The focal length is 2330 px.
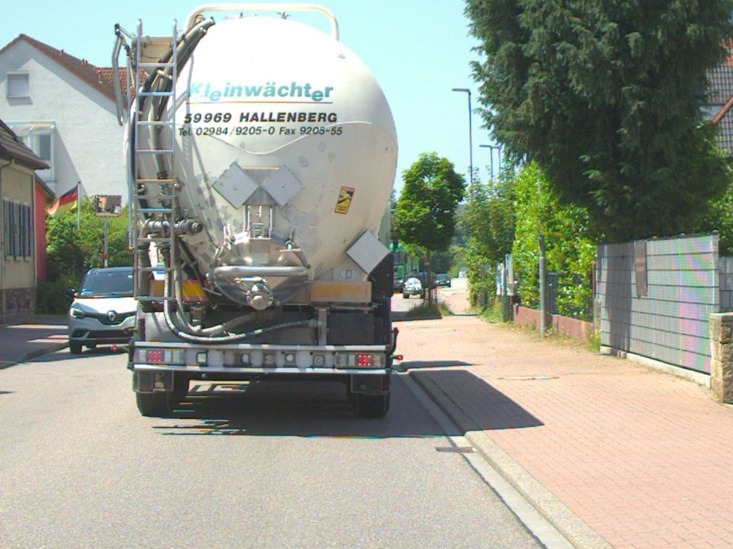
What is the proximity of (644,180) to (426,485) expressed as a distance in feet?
60.9

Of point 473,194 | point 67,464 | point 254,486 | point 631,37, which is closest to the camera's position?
point 254,486

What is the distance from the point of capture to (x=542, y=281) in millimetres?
57579

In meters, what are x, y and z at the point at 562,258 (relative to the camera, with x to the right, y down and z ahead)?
(3.86, -0.30, 46.12)

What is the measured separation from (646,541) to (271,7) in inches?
379

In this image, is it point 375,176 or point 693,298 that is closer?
point 375,176

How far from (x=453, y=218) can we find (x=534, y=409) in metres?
49.4

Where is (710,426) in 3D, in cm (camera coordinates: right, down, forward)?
(312, 137, 2124)

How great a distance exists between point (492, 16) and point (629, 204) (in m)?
3.46

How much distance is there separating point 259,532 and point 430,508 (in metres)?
1.77

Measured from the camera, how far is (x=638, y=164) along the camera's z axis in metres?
34.3

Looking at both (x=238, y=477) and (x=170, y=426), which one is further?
(x=170, y=426)

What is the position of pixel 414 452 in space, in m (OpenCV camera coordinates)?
(0.40, 1.47, 19.31)

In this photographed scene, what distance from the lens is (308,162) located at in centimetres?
2044

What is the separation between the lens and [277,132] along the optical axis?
2043cm

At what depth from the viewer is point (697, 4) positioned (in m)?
32.6

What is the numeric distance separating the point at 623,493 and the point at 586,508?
96 cm

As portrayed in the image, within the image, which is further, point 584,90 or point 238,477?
point 584,90

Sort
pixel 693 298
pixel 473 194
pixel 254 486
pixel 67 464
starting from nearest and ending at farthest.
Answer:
pixel 254 486
pixel 67 464
pixel 693 298
pixel 473 194

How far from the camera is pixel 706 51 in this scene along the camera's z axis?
33.5 meters

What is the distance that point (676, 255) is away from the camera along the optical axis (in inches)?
1260

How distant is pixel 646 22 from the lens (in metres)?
33.0

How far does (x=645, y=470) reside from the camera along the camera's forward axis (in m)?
17.1
